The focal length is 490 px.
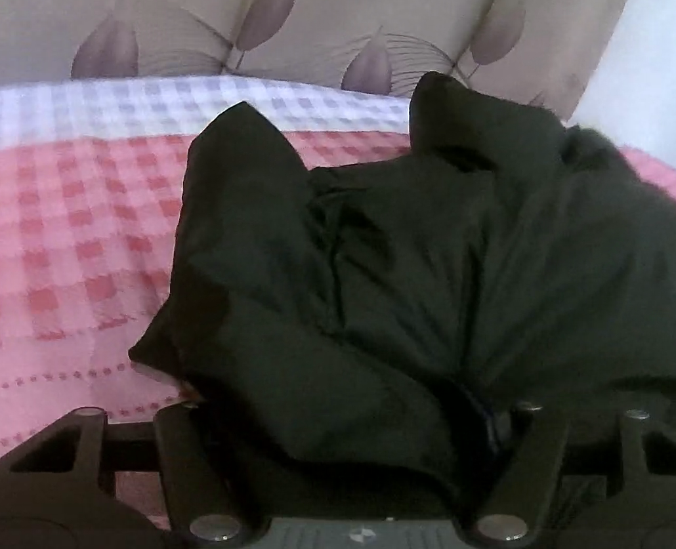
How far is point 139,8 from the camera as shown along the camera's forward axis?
33.0 cm

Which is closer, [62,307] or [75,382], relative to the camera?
[75,382]

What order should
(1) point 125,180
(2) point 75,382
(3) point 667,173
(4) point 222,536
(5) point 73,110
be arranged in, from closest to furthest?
(4) point 222,536
(2) point 75,382
(1) point 125,180
(5) point 73,110
(3) point 667,173

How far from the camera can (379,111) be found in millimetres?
450

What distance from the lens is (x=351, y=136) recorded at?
15.51 inches

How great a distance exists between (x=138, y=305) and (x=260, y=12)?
0.28 m

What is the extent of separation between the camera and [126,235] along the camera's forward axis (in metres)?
0.22

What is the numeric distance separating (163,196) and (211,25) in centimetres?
19.8

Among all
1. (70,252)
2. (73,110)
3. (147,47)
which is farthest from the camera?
(147,47)

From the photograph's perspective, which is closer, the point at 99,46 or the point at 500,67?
the point at 99,46

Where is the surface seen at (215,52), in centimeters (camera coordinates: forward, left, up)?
(38.4, 10.9, 19.2)

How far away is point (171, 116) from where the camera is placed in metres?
0.34

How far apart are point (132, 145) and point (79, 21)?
0.466ft

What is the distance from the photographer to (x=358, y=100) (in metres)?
0.45

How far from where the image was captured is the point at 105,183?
250 millimetres

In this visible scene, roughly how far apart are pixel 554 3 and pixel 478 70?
0.13 m

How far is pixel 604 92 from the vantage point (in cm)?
63.7

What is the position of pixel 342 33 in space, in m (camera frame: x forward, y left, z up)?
(0.407, -0.001, 0.220)

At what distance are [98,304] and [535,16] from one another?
1.683 feet

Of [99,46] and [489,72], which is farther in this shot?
[489,72]

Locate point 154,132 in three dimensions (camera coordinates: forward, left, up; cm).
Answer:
(31.4, 12.9, 9.9)

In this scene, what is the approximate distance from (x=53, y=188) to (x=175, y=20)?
20.4 cm

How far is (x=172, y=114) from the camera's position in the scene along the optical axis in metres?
0.34
